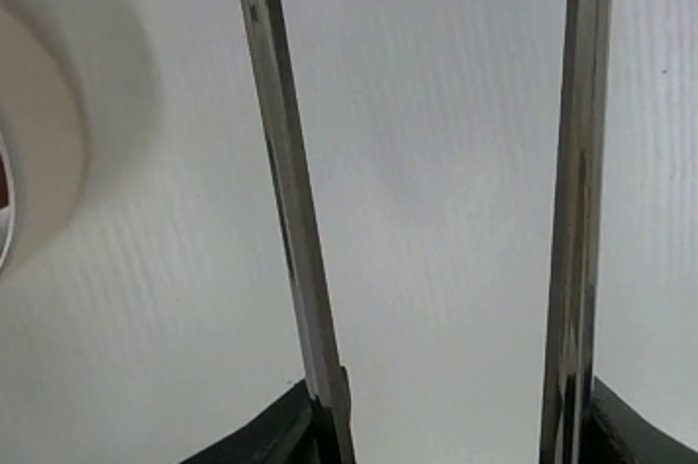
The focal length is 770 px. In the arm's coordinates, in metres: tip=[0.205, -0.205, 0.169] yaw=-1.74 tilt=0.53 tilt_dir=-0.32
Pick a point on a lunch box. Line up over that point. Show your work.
Lunch box: pixel (34, 110)
Spot straight below the gripper: (418, 197)
Gap right in the picture ≈ -0.122 m
Gap up in the picture ≈ 0.041 m
Picture right, in the arm's axes = (cos(yaw), sin(yaw)) = (cos(-1.74), sin(-1.74)) = (-0.168, -0.986)
Picture up, in the arm's axes = (-sin(yaw), cos(yaw)) = (0.986, -0.168)
Move = gap right · picture right + gap up · picture up = -0.122 · (-0.168, -0.986) + 0.041 · (0.986, -0.168) = (0.061, 0.113) m
Target = tip + move = (0.205, -0.205) + (0.061, 0.113) = (0.266, -0.092) m
Length of the move = √(0.061² + 0.113²) = 0.128 m
Lined up to begin with (within 0.02 m)? 0.128 ≥ 0.02, so no
